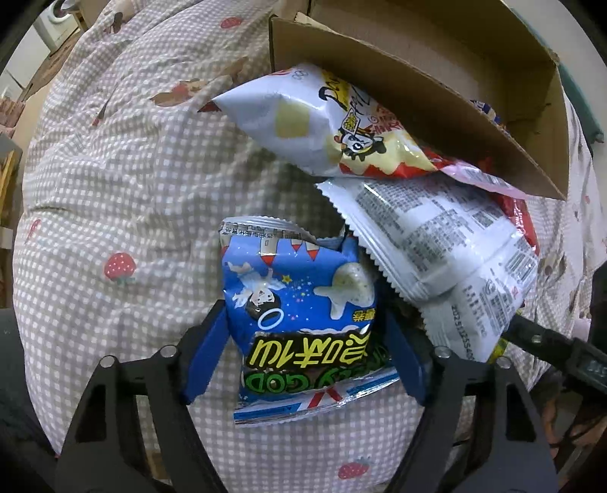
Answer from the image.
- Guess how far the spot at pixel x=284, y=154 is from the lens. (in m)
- about 0.101 meters
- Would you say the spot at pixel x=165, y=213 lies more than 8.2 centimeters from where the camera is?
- yes
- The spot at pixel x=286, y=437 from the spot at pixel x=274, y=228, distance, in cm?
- about 13.1 centimeters
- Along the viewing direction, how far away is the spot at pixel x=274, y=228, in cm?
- about 10.7 centimeters
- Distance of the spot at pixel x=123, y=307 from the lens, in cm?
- about 10.9 centimeters
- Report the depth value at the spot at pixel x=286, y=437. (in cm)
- about 11.0 centimeters
